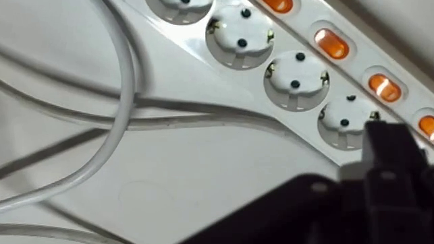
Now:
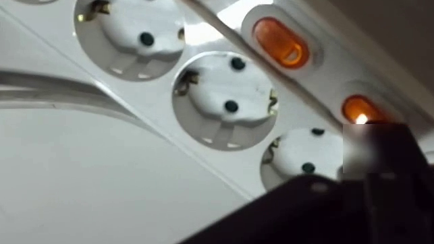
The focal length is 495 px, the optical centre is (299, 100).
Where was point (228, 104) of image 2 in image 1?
[343, 121]
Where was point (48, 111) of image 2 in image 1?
[212, 127]
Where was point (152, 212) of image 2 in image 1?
hidden
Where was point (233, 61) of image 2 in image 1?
[349, 97]
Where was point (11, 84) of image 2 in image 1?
[189, 110]
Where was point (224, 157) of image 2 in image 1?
[345, 154]
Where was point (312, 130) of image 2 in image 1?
hidden
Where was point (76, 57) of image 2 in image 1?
[261, 99]
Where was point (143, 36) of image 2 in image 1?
[292, 82]
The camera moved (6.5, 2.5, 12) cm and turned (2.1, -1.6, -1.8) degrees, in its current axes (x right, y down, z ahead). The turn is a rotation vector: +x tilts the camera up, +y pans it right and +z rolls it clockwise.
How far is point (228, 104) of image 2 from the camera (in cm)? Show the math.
Match in image 1: (343, 121)
Lens distortion: small
With the camera's turn undone = (343, 121) rotated by (-2.1, 1.6, 1.8) degrees = (356, 141)
Parallax in x = 356 - 228 = 128 px
Pixels from centre = 356 - 299 = 57 px
Depth = (focal length · move right - pixels from centre · move ahead) / parallax = (495 · 6.5 - 57 · 12) / 128 = (3217.5 - 684) / 128 = 2533.5 / 128 = 19.8 cm
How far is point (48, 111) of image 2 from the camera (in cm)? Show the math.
Match in image 1: (212, 127)
Lens distortion: small
With the camera's turn undone = (212, 127) rotated by (-2.1, 1.6, 1.8) degrees = (225, 143)
Parallax in x = 225 - 48 = 177 px
Pixels from centre = 225 - 299 = -74 px
Depth = (focal length · move right - pixels from centre · move ahead) / parallax = (495 · 6.5 - (-74) · 12) / 177 = (3217.5 - (-888)) / 177 = 4105.5 / 177 = 23.2 cm
